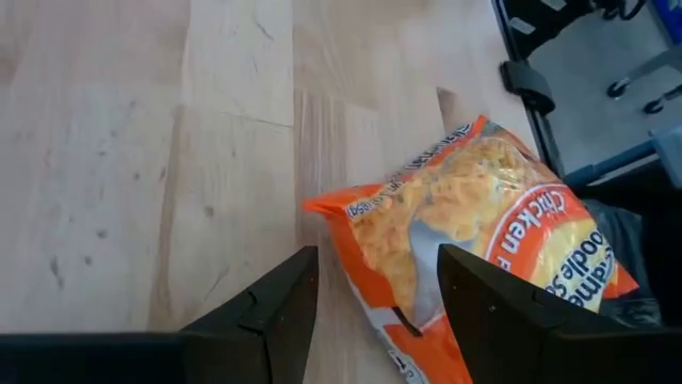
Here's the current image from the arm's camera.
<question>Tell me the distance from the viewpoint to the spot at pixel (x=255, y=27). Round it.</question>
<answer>About 0.16 meters from the camera.</answer>
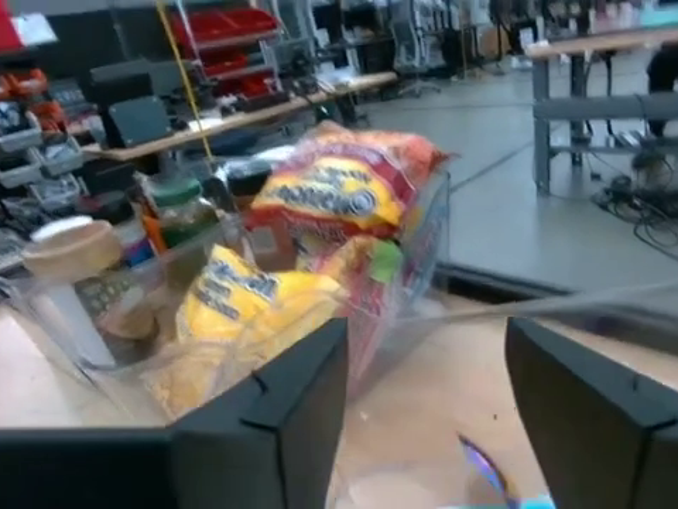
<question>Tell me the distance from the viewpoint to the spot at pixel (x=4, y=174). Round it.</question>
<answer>About 1.83 meters from the camera.</answer>
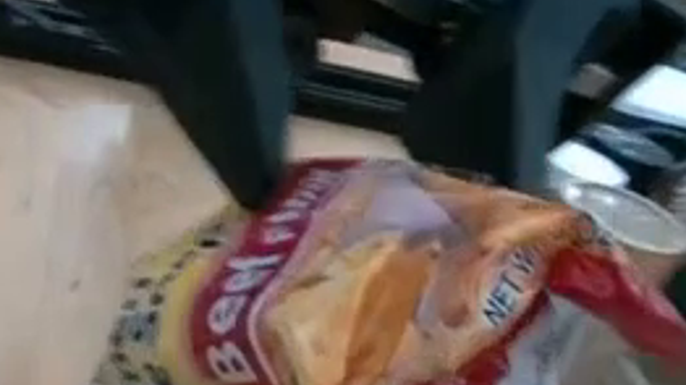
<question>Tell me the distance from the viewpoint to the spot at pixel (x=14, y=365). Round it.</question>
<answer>About 0.34 meters from the camera.</answer>
